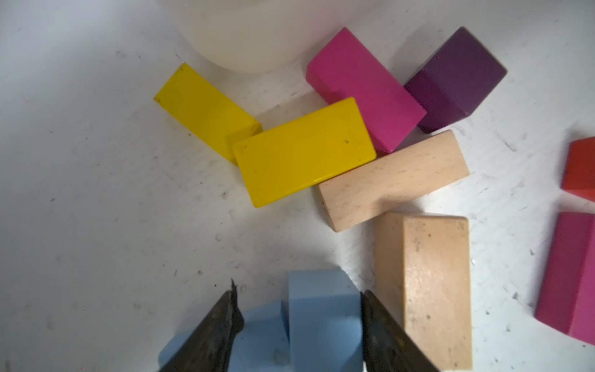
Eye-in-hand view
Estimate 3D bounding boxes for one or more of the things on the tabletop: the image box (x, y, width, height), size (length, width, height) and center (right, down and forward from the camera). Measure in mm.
1. purple block: [405, 27, 102, 106]; [32, 29, 29]; [74, -47, 108] mm

